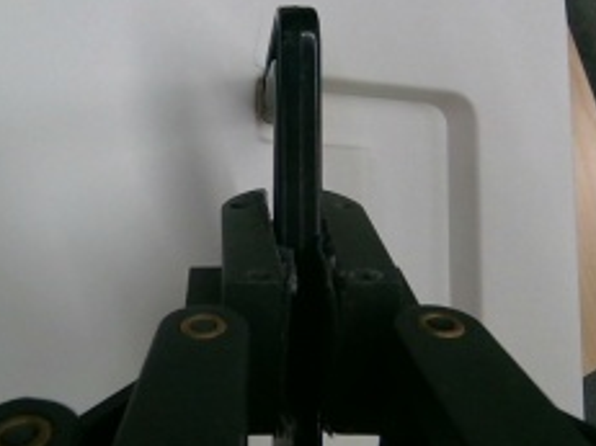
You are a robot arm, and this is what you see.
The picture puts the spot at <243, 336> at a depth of 6.9 cm.
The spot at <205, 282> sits 8.9 cm from the camera.
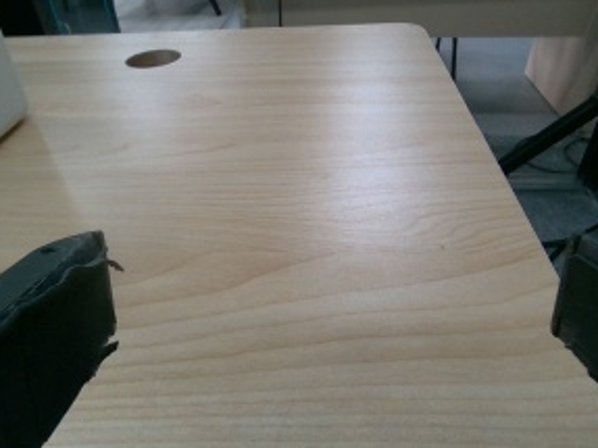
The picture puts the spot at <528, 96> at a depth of 176.9 cm.
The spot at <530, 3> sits 134.0 cm from the camera.
